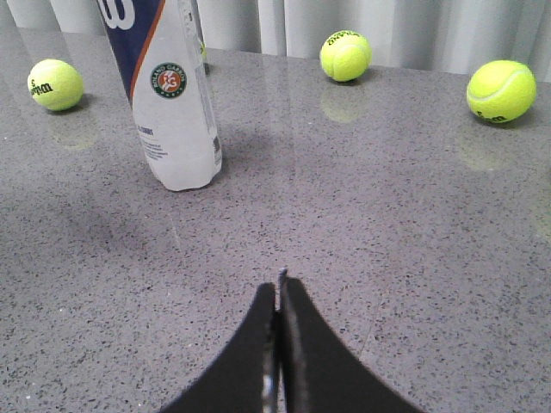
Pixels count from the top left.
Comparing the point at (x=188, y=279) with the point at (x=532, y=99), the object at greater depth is the point at (x=532, y=99).
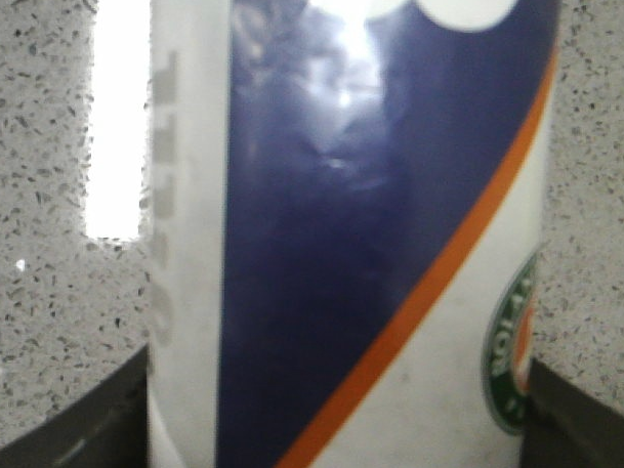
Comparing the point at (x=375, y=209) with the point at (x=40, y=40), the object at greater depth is the point at (x=40, y=40).
